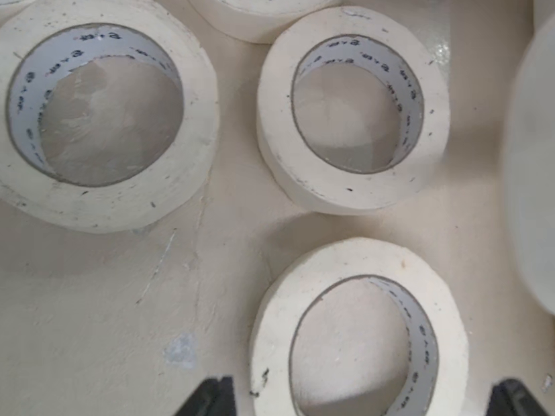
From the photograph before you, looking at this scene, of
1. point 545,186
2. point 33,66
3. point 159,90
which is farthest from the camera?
point 159,90

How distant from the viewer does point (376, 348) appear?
10.60 inches

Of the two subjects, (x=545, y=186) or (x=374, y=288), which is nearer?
(x=545, y=186)

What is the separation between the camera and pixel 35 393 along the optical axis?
0.846 ft

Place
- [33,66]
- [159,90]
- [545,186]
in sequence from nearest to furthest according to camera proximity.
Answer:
[545,186]
[33,66]
[159,90]

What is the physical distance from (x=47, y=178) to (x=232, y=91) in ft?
0.345

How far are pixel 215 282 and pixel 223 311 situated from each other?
15mm

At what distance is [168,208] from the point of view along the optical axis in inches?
9.68

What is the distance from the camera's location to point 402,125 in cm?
28.2

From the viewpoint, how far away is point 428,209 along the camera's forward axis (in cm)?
28.1

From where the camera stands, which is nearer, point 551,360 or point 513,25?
point 551,360

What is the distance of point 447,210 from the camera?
281 mm

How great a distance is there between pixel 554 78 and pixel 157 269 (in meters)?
0.217

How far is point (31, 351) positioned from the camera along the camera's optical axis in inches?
10.26

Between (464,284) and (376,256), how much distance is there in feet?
0.251

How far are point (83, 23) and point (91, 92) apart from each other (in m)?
0.042

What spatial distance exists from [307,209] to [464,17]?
0.586 feet

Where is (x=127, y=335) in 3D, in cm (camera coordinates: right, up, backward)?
(-7.4, -5.9, -26.4)

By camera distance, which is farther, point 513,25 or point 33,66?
point 513,25

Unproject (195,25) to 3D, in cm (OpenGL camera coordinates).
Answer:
(-5.0, 10.8, -28.8)

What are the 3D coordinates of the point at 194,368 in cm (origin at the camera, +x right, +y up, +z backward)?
(-4.0, -7.7, -26.3)

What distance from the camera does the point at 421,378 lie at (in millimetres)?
249

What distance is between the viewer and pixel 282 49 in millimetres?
254
